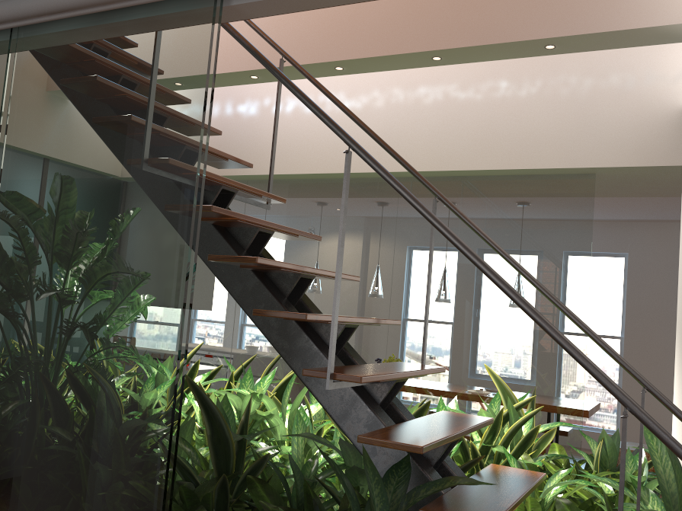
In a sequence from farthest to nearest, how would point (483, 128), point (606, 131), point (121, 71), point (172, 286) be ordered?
point (483, 128), point (606, 131), point (121, 71), point (172, 286)

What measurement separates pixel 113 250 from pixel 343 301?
2514 millimetres

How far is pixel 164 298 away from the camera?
6.50 feet

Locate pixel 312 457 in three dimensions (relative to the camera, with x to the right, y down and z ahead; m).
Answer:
(-0.11, 0.79, 2.65)

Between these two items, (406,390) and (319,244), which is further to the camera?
(319,244)

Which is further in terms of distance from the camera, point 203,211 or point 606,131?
point 606,131

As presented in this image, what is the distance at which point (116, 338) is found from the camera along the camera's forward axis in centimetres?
205

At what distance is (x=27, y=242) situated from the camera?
7.48ft

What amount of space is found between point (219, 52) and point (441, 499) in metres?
2.99

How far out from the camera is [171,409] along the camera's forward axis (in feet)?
6.32

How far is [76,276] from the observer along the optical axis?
2154mm

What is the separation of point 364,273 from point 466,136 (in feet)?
3.57

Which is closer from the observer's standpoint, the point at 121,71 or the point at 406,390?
the point at 121,71

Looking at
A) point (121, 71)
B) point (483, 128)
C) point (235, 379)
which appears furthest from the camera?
point (235, 379)

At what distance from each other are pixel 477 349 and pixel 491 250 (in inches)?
23.4

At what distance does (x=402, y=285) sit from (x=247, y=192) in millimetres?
1756

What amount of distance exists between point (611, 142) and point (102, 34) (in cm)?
269

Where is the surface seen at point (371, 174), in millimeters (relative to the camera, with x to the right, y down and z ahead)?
(199, -526, 4402)

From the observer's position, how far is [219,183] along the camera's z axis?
2.63m

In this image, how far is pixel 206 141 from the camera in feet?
6.64

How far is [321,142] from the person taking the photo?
452cm

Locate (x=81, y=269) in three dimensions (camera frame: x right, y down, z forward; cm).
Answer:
(-82, 4, 215)

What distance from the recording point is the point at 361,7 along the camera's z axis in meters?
3.61
